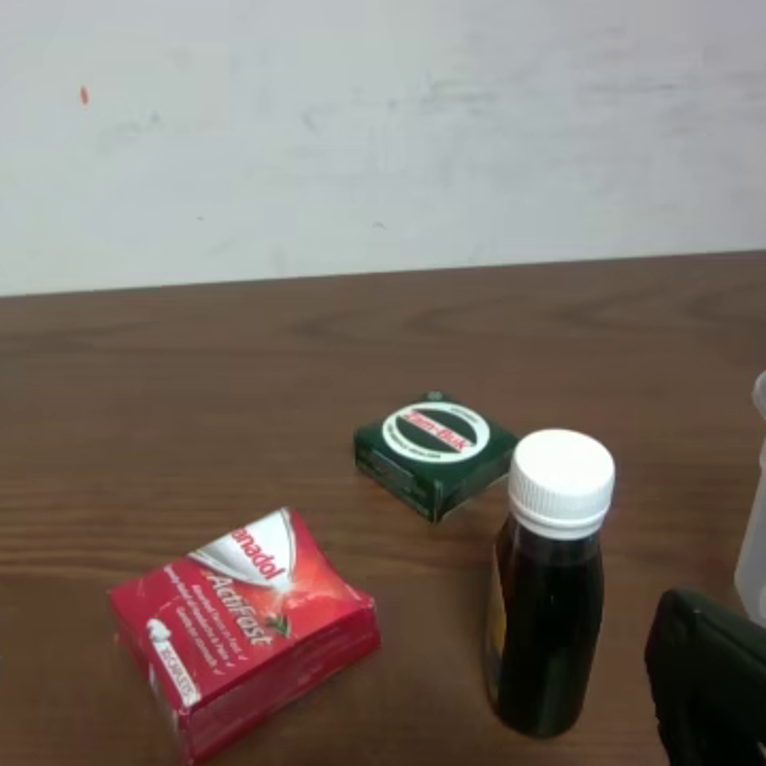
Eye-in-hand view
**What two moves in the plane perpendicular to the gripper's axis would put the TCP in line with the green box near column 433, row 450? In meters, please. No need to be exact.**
right: 0.07; down: 0.12

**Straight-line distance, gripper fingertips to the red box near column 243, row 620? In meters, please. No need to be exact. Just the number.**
0.18

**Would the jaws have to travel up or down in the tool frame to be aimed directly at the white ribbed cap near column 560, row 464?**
down

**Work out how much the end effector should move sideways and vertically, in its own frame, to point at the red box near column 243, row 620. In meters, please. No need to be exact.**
left: 0.02; down: 0.12

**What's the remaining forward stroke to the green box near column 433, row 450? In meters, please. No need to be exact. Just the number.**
0.24

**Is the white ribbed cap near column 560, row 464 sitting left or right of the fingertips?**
right

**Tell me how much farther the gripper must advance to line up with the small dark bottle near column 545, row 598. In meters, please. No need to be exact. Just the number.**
0.09

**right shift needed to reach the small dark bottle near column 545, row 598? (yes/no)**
Yes

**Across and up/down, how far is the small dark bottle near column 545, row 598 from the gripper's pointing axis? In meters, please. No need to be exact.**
right: 0.08; down: 0.08

